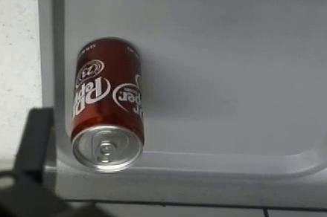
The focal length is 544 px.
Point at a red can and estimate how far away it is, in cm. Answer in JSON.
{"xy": [107, 93], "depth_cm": 41.8}
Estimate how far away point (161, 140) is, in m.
0.563
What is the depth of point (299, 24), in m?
0.460
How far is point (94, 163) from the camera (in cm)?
42.6
